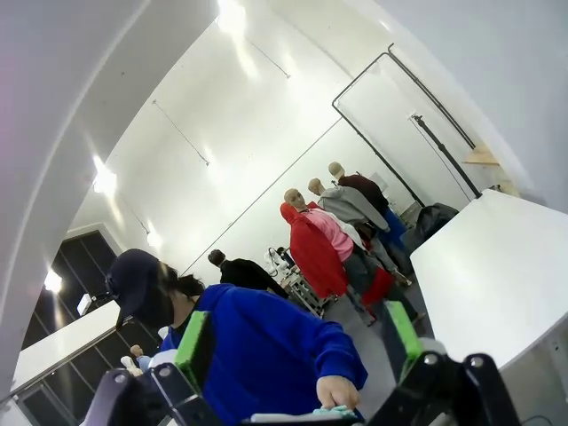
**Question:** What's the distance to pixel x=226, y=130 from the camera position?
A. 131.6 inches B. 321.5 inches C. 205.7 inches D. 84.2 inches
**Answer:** C. 205.7 inches

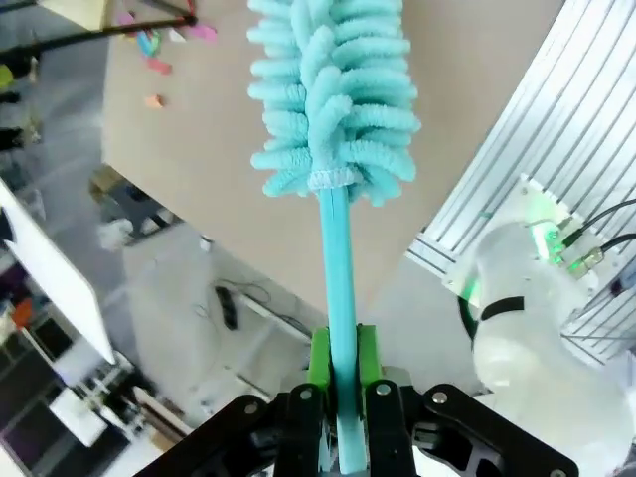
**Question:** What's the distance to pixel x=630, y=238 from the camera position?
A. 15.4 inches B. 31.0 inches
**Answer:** A. 15.4 inches

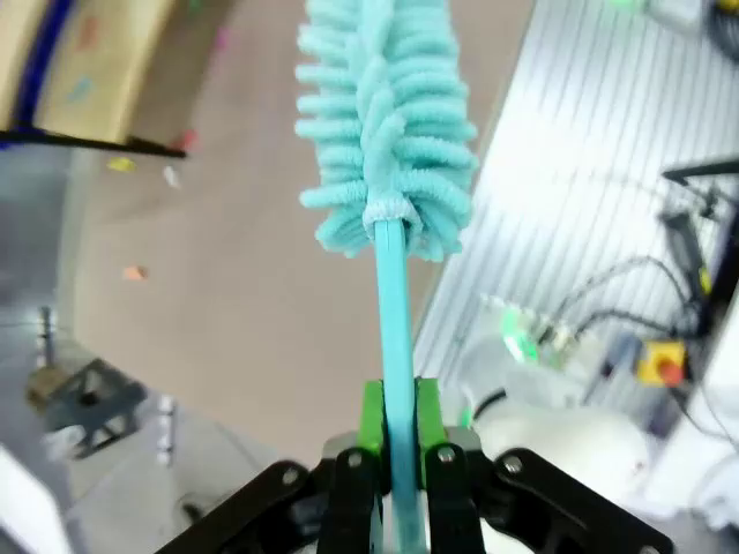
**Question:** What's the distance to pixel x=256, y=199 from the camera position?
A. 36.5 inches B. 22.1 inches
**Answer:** B. 22.1 inches

